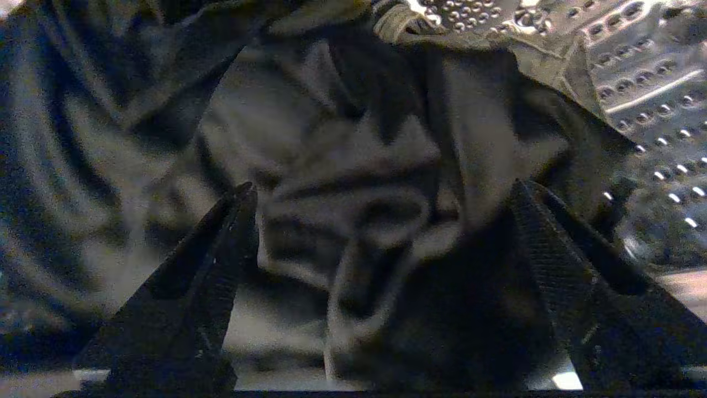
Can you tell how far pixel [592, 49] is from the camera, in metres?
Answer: 0.231 metres
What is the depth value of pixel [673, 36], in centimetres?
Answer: 20.1 centimetres
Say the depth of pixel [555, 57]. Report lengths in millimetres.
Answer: 236 millimetres
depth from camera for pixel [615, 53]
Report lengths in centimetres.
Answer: 22.2 centimetres
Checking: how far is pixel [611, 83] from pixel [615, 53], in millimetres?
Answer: 19 millimetres
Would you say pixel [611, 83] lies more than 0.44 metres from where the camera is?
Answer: Nope
